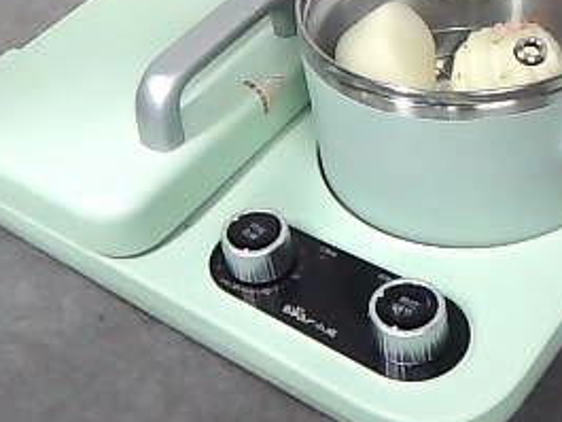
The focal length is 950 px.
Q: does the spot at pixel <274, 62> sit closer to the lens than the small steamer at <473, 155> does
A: No.
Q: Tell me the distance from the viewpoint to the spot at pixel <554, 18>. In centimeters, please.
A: 46.0 cm.
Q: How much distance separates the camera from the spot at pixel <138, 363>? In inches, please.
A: 19.7 in.
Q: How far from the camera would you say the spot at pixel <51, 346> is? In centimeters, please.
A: 51.7 cm.
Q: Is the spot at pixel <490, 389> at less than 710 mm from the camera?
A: Yes.
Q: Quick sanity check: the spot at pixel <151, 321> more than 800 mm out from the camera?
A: No.
